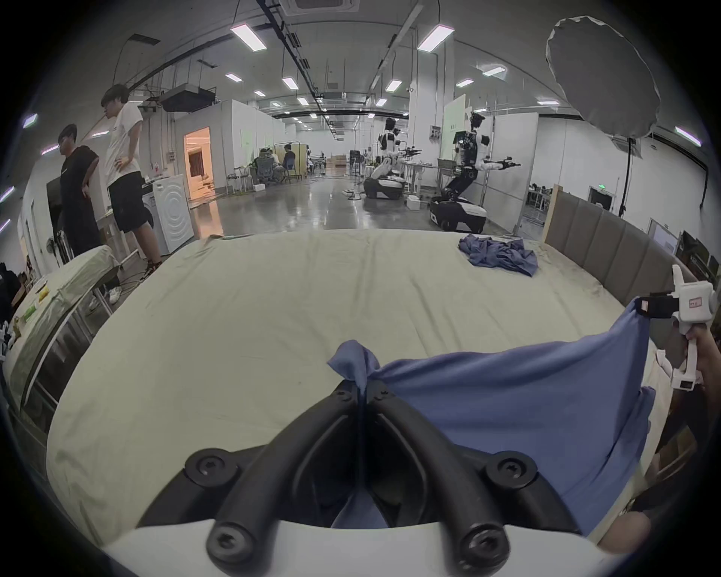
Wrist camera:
Depth estimate for pixel (427,286), please.
(A) 0.24 m
(B) 0.11 m
(C) 0.53 m
C
How distant is pixel (222,207) from pixel (427,286)?
(A) 7.40 m
(B) 10.99 m
(C) 4.98 m
C
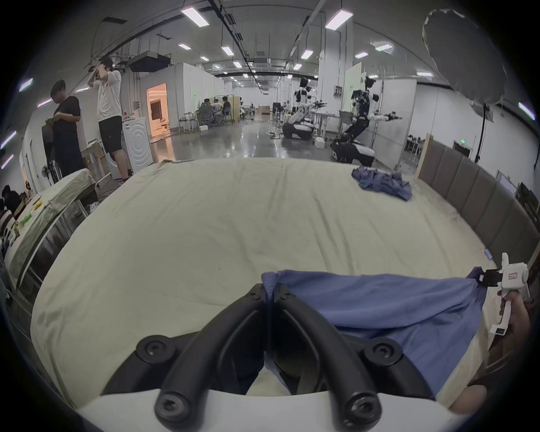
Depth estimate for pixel (300,148), please.
(A) 2.97 m
(B) 1.12 m
(C) 1.82 m
(D) 0.69 m
A
How distant is pixel (155,148) from pixel (273,248)?
(A) 5.06 m
(B) 8.92 m
(C) 2.87 m
A
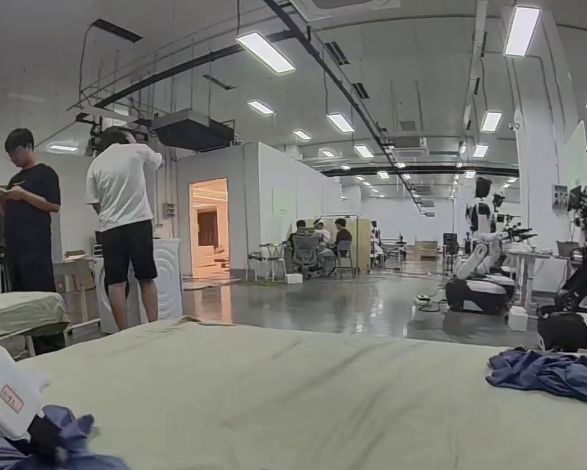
Depth estimate for pixel (333,274), please.
(A) 3.79 m
(B) 7.53 m
(C) 5.34 m
B
How distant is pixel (333,274) from pixel (229,305)?
(A) 3.28 m
(B) 5.92 m
A
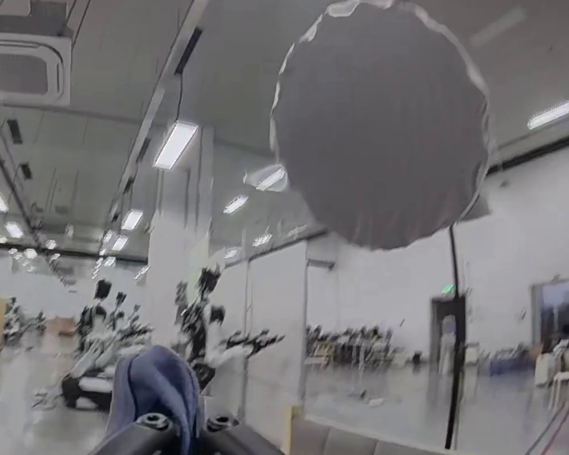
Depth estimate for pixel (176,259), please.
(A) 8.73 m
(B) 6.07 m
(C) 2.93 m
(D) 4.22 m
B
How distant is pixel (365,78) from pixel (57,117)?
(A) 4.93 m
(B) 6.97 m
B
